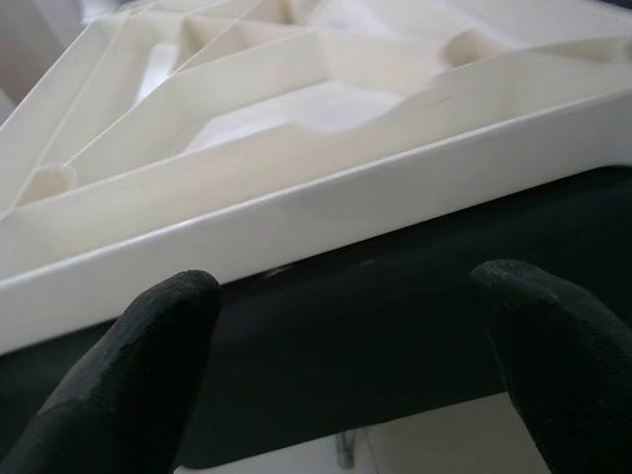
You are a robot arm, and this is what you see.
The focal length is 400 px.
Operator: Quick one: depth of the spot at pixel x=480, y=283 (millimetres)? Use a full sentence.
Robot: In this image, the depth of the spot at pixel x=480, y=283 is roughly 97 mm.
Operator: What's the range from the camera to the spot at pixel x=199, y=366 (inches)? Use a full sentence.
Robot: Relative to the camera, the spot at pixel x=199, y=366 sits at a depth of 3.4 in.
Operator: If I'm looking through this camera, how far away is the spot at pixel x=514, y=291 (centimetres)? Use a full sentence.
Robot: In camera coordinates, the spot at pixel x=514, y=291 has a depth of 8.4 cm.
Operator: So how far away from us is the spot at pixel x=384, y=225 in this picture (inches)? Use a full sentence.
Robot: The spot at pixel x=384, y=225 lies at roughly 6.0 in from the camera.
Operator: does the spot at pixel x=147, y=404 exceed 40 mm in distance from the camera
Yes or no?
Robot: yes
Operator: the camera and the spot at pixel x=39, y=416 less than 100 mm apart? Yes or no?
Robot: yes
